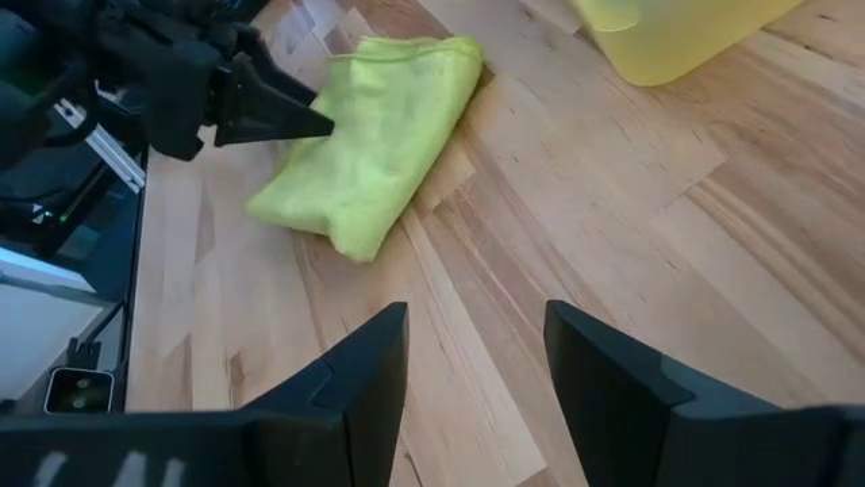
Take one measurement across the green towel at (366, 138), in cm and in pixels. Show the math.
Real span: about 15.3 cm
Edge pixels: (312, 231), (426, 37)
Span in the image = sqrt((426 - 312)^2 + (231 - 37)^2) = 225 px
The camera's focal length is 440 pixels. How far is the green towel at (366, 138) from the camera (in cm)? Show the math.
Distance = focal length * real span / span in the image = 440 * 15.3 / 225 = 29.9 cm
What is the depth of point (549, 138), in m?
0.228
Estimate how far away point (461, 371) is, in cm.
20.4
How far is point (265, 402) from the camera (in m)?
0.061
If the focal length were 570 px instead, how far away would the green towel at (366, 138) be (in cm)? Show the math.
Distance = focal length * real span / span in the image = 570 * 15.3 / 225 = 38.8 cm
